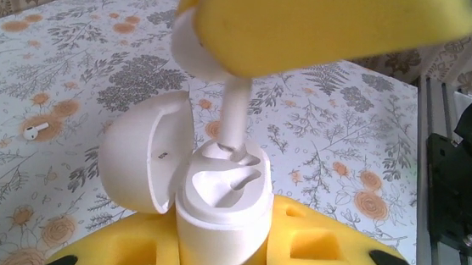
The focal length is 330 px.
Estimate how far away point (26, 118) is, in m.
0.401
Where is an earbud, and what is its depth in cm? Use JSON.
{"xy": [30, 132], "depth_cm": 37.1}
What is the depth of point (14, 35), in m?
0.543
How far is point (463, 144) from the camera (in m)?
0.399
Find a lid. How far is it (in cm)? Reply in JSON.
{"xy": [146, 149], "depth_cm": 6.2}
